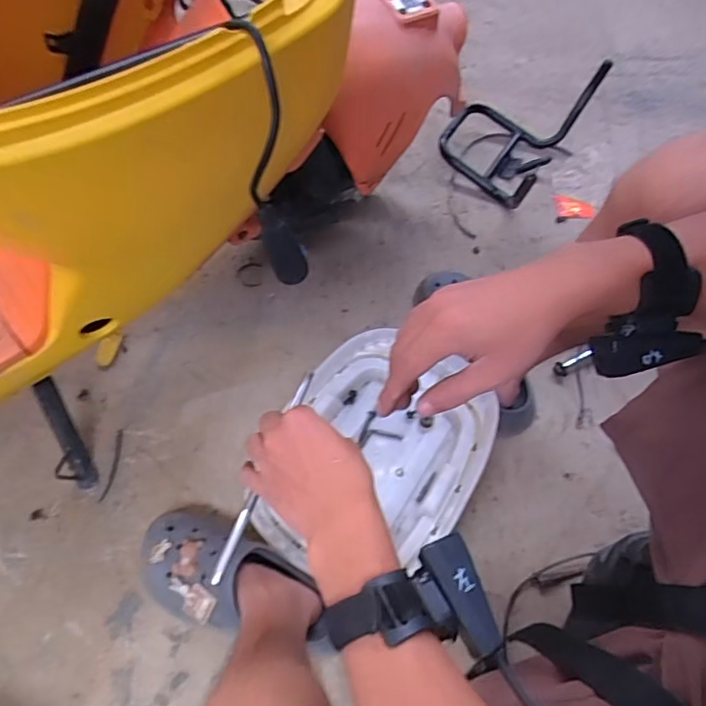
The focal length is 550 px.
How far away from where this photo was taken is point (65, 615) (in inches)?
26.67

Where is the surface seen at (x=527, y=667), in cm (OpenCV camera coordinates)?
(14.7, 26.6, 46.4)

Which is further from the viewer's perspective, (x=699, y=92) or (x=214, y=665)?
(x=699, y=92)

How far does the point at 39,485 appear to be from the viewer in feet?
2.46

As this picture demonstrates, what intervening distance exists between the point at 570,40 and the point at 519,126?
375 millimetres

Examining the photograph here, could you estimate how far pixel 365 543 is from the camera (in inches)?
12.87

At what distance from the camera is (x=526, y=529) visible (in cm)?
72.8

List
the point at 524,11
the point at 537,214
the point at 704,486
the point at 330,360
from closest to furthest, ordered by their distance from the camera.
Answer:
the point at 704,486 → the point at 330,360 → the point at 537,214 → the point at 524,11

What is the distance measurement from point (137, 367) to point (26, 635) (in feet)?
1.21

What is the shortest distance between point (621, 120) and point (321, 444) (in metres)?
1.11

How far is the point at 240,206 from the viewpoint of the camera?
20.86 inches

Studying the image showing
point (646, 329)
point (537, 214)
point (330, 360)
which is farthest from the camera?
point (537, 214)

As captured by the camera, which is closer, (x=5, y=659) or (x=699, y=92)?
(x=5, y=659)

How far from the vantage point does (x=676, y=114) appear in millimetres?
1141

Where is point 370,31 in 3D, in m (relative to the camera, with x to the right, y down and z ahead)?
(0.019, -0.344, 0.589)

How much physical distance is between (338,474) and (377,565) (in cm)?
6.5

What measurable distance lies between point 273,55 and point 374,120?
30.3 cm

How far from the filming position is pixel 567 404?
2.670 ft

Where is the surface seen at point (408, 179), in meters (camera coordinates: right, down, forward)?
(0.107, -0.334, 1.060)

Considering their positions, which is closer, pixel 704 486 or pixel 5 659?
pixel 704 486

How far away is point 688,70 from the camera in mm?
1214

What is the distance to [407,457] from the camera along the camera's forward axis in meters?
0.76

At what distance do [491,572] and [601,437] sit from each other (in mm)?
254
